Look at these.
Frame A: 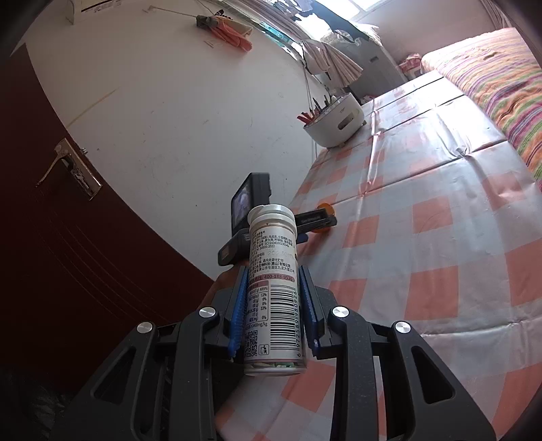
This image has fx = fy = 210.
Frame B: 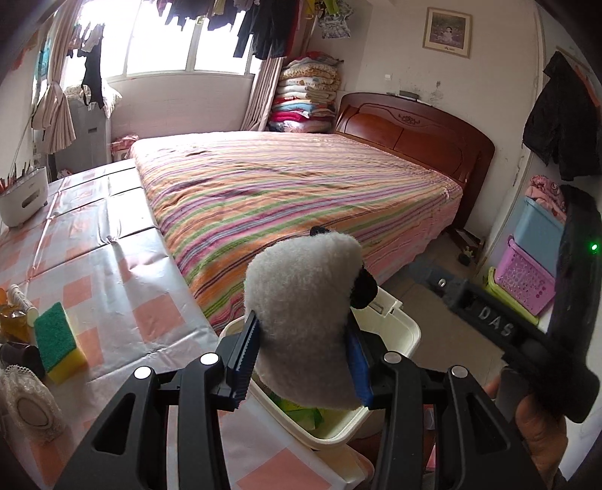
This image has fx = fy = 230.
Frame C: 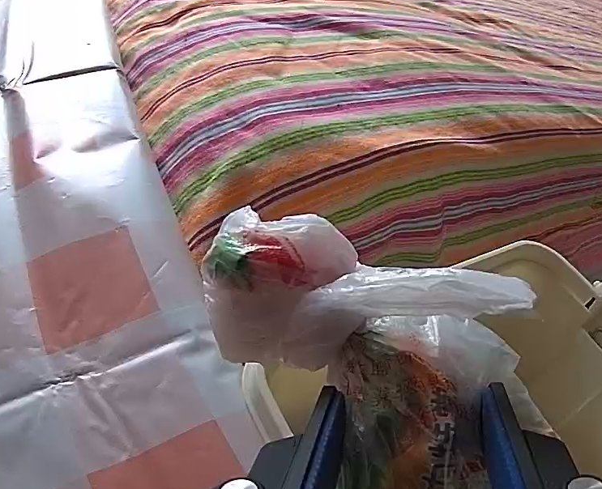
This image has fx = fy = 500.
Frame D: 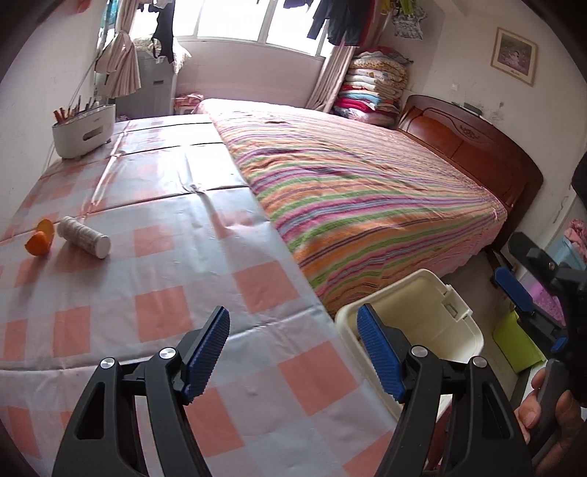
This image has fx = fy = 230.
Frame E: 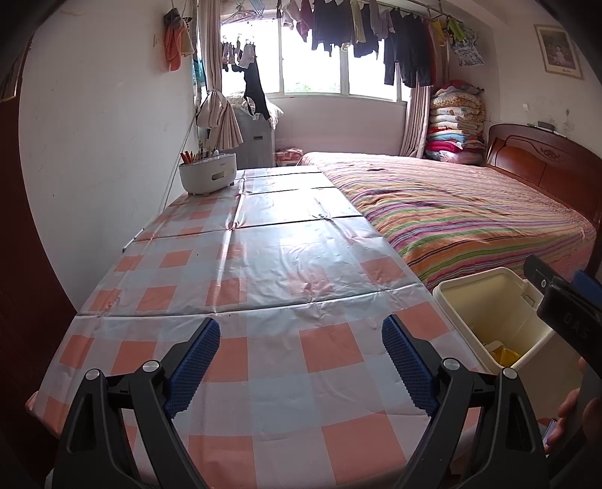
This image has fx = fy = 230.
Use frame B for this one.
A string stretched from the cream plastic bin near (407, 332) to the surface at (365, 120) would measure 2.387 m.
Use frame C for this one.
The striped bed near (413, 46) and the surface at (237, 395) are 0.400 m apart.
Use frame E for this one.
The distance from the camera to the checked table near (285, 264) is 0.361 m.
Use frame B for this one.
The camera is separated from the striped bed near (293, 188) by 0.594 m.
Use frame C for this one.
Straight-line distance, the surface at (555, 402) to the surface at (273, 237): 0.273 m.
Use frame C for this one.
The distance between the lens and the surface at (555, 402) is 0.297 m.
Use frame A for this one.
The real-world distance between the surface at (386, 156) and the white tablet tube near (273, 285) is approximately 0.423 m.
